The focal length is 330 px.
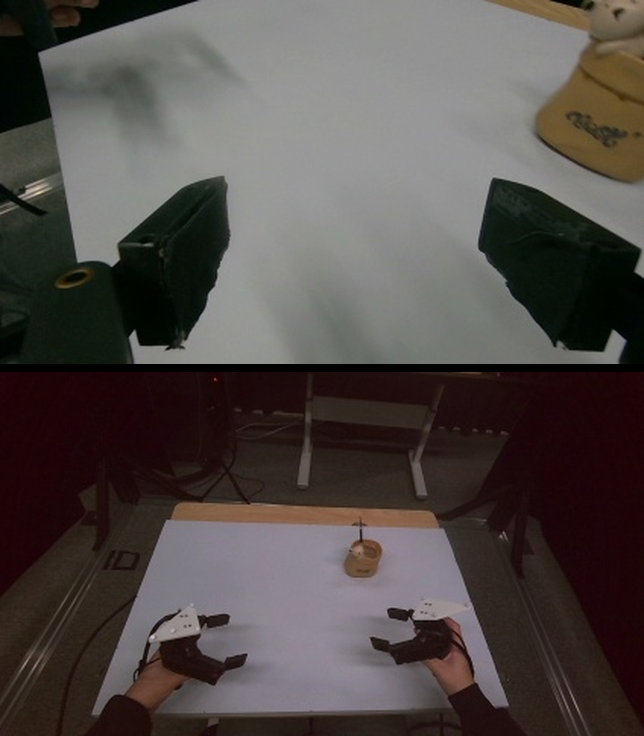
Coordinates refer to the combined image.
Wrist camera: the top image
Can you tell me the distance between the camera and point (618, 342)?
0.157 m

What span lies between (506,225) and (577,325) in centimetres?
2.6

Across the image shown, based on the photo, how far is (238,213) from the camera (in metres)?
0.233

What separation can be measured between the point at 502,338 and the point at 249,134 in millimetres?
231

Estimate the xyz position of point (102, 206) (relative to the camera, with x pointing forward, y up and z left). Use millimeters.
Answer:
(249, -19, 166)

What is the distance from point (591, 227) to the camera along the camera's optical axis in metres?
0.067

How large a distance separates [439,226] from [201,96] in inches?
10.28

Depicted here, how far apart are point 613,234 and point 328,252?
15.4 centimetres

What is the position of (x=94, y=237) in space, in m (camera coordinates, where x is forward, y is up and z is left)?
(0.231, -0.039, 0.159)

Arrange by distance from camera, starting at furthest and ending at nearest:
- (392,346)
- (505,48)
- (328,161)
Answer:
(505,48) → (328,161) → (392,346)

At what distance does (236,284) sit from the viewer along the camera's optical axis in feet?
0.650

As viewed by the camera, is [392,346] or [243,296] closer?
[392,346]

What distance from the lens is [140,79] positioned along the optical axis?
14.48 inches

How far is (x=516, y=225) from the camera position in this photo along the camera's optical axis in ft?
0.267

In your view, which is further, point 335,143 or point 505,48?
point 505,48

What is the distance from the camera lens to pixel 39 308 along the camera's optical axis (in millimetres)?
54

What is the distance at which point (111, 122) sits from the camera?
32.0 cm

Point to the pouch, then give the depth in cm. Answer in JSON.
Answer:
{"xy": [599, 120], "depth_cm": 20.1}
